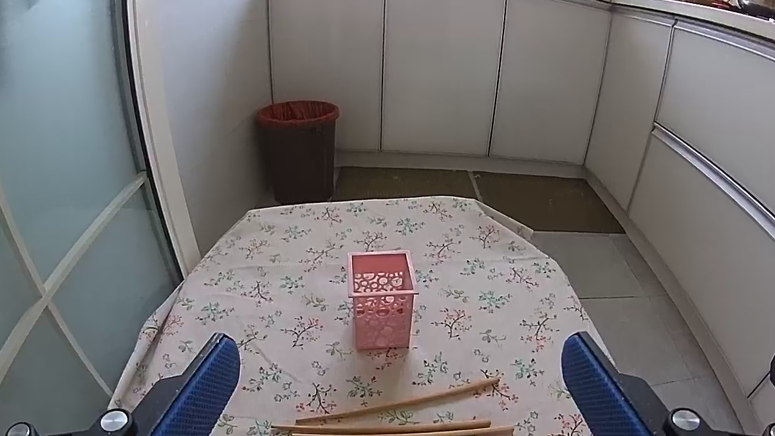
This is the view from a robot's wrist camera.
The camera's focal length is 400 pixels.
Does the pink lattice holder fit in 5.5 inches of space side to side?
(A) Yes (B) No

A

What's the real length of the pink lattice holder, longest dimension?
(A) 6 inches (B) 4 inches (C) 3 inches

B

Find the distance between the pink lattice holder and the camera.
(A) 15 inches (B) 6 inches (C) 10 inches (D) 4 inches

A

